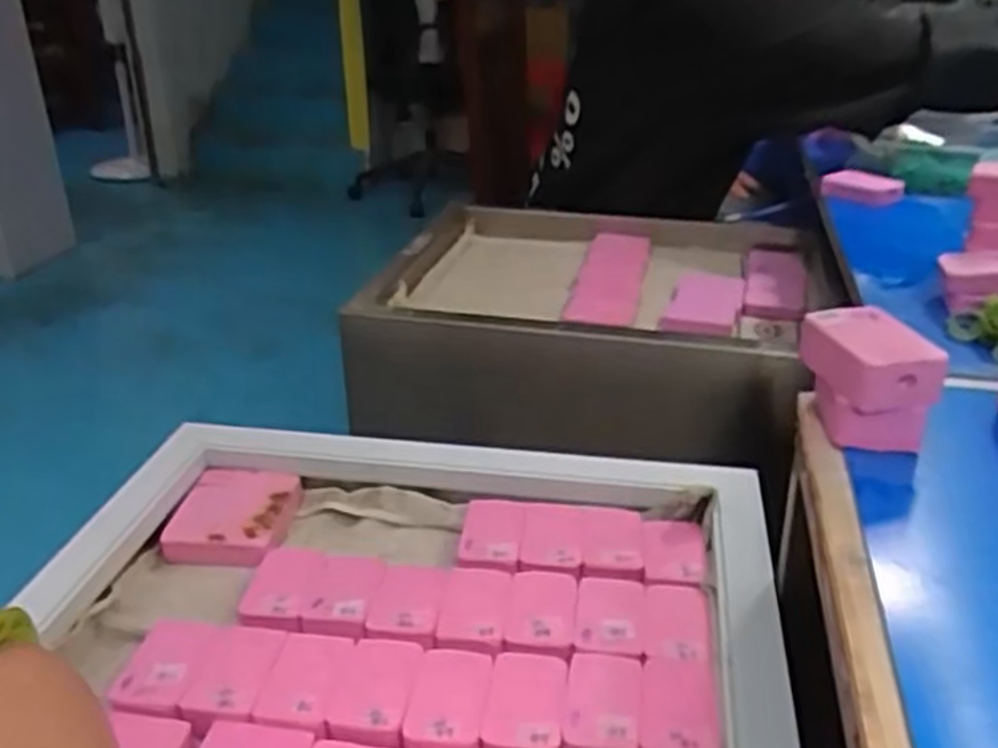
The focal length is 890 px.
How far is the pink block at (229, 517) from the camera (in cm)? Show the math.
Edges: (168, 520), (292, 519)
Physical size ≈ 10.1 cm
Size in the image = √((292 - 168)² + (520 - 519)²) = 124 px
Depth = focal length · physical size / size in the image = 890 · 10.1 / 124 = 72.5 cm
